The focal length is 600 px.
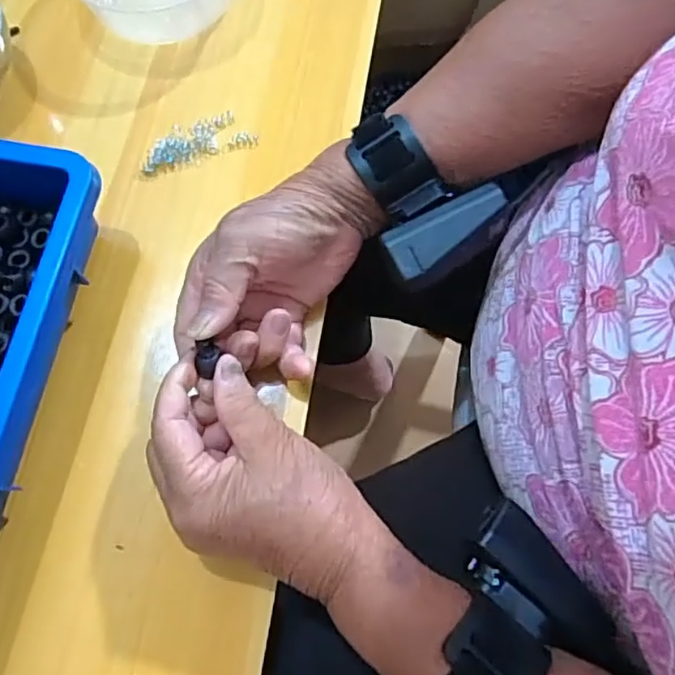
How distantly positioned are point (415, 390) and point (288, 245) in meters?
0.579

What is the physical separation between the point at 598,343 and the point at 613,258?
0.119ft

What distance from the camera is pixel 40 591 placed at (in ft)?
1.083

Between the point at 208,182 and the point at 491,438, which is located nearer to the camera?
the point at 491,438

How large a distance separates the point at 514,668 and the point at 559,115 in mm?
252

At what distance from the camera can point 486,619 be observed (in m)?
0.281

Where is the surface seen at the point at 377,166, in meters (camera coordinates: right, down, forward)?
(0.020, -0.092, 0.315)

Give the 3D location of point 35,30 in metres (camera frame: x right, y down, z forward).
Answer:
(-0.237, -0.241, 0.426)

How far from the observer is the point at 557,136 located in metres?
0.321

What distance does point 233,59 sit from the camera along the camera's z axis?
441 millimetres

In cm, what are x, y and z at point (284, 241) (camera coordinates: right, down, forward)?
(-2.9, -5.2, 31.0)

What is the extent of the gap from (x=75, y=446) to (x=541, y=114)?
0.316m

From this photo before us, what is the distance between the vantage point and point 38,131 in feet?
1.366

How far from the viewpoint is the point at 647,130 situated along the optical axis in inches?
9.26

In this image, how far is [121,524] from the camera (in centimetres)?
34.3

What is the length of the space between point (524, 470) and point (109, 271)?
27.5 centimetres

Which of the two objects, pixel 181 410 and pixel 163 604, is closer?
pixel 181 410

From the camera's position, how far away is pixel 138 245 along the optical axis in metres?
0.388

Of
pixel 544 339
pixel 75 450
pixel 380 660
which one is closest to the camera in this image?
pixel 380 660

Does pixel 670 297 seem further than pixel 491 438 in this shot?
No

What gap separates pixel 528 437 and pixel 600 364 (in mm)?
78

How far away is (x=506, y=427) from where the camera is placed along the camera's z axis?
346 mm

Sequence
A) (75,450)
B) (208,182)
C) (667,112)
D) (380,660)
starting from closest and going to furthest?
(667,112) → (380,660) → (75,450) → (208,182)
